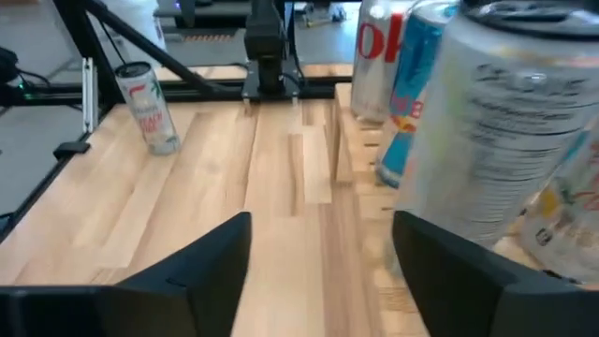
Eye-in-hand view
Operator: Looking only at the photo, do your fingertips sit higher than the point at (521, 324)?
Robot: yes
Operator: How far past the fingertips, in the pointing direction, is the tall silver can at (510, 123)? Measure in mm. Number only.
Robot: 10
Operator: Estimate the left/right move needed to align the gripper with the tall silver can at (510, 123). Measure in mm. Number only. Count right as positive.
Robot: 65
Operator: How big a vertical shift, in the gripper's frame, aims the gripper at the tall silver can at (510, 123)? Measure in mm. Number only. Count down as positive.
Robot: -34
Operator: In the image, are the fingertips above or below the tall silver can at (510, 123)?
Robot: below
